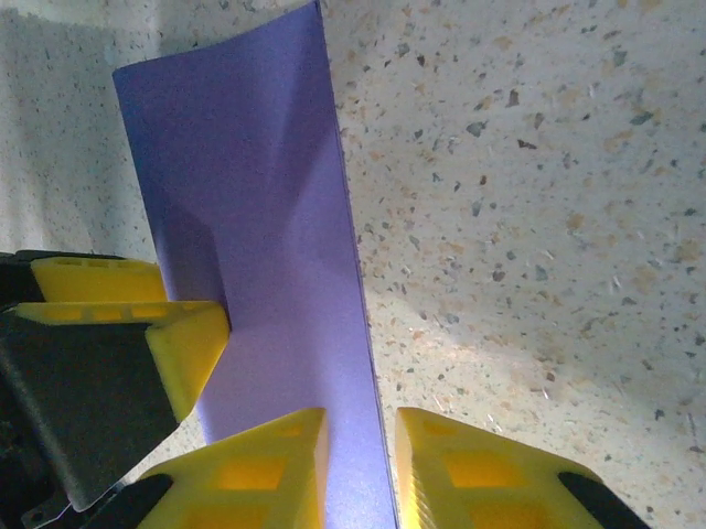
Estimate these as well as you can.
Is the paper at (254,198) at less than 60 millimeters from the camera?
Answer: no
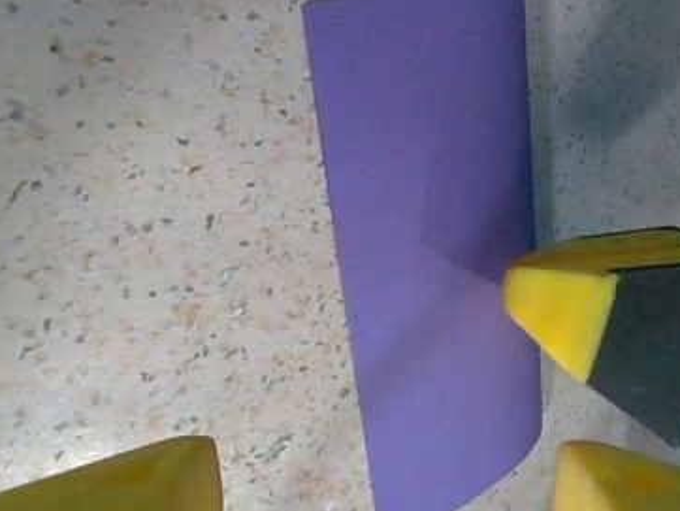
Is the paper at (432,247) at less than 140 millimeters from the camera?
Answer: no
